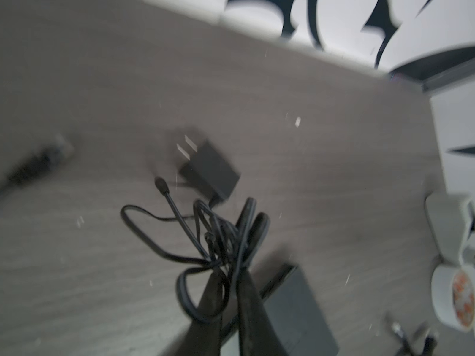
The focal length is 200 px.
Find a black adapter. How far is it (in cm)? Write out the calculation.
Pixel: (208, 172)
Opposite edges: (189, 185), (221, 154)
Size in pixels = √((221 − 189)² + (185 − 154)²) = 45 px
Actual size ≈ 4.2 cm
Depth = focal length × actual size ÷ size in pixels = 200 × 4.2 ÷ 45 = 18.7 cm
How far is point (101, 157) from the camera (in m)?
0.176
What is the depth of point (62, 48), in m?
0.177
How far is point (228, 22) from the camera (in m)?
0.259
